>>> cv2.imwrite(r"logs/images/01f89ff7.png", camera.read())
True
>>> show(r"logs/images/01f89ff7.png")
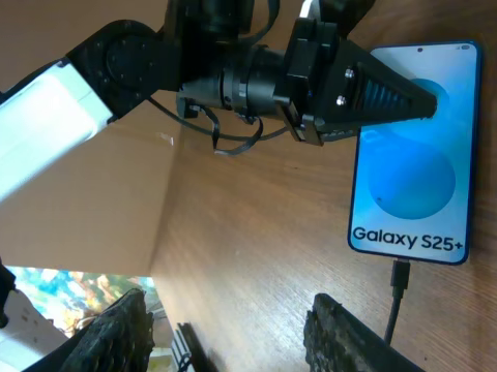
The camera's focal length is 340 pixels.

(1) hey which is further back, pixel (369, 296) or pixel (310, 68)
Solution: pixel (369, 296)
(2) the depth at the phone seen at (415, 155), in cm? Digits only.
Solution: 25.8
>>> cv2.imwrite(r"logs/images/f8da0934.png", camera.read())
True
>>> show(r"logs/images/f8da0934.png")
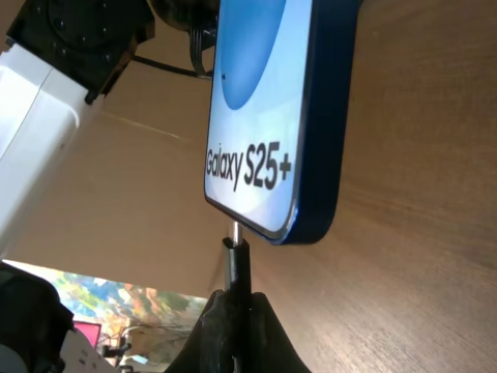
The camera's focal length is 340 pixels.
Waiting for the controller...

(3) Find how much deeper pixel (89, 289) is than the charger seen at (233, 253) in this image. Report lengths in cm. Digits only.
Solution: 214.9
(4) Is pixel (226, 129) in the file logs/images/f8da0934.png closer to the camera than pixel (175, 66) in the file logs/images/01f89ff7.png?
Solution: yes
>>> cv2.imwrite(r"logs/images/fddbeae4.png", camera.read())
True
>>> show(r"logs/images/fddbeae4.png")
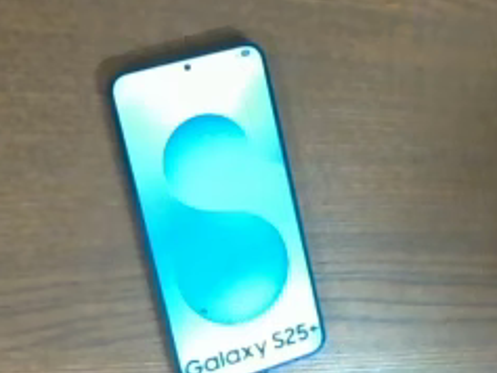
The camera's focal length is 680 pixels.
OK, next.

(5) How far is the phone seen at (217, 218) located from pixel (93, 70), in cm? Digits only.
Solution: 9.0
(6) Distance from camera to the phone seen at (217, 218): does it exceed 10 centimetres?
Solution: yes
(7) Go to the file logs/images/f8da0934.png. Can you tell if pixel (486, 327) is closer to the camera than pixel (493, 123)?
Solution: yes
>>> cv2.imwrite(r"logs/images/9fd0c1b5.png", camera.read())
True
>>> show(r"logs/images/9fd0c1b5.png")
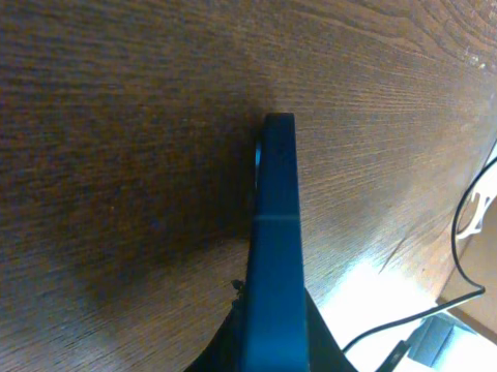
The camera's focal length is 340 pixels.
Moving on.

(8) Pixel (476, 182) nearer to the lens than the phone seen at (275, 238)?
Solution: no
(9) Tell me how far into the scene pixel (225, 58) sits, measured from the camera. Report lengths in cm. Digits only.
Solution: 7.9
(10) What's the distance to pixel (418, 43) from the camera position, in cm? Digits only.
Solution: 14.0
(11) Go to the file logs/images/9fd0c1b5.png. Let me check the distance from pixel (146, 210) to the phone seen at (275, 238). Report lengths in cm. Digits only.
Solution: 3.4
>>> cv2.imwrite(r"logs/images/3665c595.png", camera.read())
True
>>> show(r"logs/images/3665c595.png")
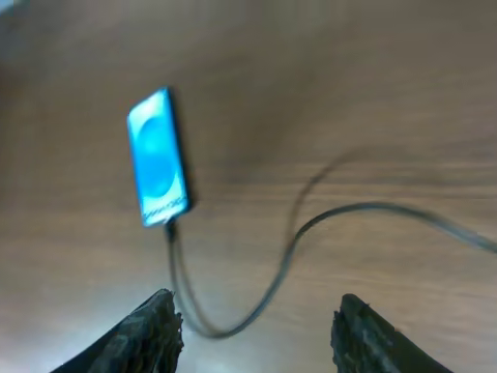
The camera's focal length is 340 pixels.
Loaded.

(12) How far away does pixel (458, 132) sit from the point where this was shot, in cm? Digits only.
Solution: 25.1
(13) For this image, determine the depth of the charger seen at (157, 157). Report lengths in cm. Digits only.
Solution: 40.7
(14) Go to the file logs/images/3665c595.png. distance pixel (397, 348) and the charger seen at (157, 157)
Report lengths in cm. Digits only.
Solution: 37.7
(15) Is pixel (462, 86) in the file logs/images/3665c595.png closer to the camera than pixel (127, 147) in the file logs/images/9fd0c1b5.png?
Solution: no
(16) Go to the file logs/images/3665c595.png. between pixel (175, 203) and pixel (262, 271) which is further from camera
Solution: pixel (175, 203)
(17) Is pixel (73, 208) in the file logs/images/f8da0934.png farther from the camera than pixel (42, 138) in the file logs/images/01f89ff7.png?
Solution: yes
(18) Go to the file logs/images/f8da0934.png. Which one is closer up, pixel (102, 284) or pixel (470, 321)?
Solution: pixel (470, 321)
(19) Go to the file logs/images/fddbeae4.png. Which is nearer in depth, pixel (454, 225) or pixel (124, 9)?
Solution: pixel (124, 9)
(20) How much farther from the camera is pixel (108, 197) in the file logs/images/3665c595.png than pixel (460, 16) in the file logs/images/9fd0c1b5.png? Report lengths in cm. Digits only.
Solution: 30.7
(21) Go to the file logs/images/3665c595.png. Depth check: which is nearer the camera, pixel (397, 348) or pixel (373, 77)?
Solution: pixel (397, 348)
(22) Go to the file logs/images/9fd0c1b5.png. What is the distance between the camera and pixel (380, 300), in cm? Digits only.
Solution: 30.3
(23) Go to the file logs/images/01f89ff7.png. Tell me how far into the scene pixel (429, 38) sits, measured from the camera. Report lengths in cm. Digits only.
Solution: 28.7
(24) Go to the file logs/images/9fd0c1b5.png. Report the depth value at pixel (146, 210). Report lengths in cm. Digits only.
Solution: 8.2
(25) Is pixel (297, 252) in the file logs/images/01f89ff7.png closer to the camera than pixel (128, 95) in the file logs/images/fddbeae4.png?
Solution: no
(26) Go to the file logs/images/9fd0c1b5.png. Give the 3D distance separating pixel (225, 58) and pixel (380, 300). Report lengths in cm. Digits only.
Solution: 29.3
